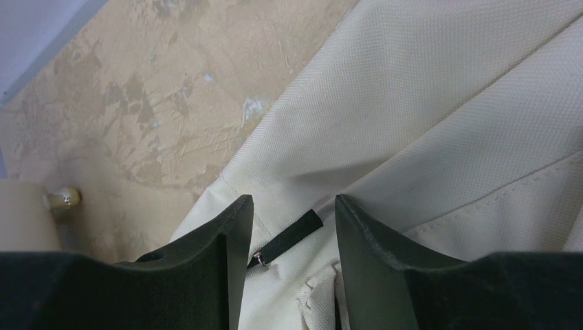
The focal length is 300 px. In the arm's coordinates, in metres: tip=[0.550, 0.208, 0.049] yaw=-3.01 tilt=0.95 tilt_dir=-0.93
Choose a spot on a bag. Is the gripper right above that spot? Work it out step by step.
Bag: at (440, 117)
Where the gripper would land: (311, 195)
Offset right in the image ≈ 0.062 m
Offset up in the image ≈ 0.040 m
Image right, in the arm's axes = (cos(yaw), sin(yaw)) = (cos(-3.01), sin(-3.01)) = (-0.991, -0.131)
Image up, in the arm's axes = (-sin(yaw), cos(yaw)) = (0.131, -0.991)
Move = offset right × image right + offset up × image up = 0.062 × (-0.991, -0.131) + 0.040 × (0.131, -0.991) = (-0.056, -0.048) m
New position = tip + move = (0.550, 0.208) + (-0.056, -0.048) = (0.494, 0.160) m
Distance to move = √((-0.056)² + (-0.048)²) = 0.074 m
Lined up (within 0.02 m)? 0.074 ≥ 0.02, so no
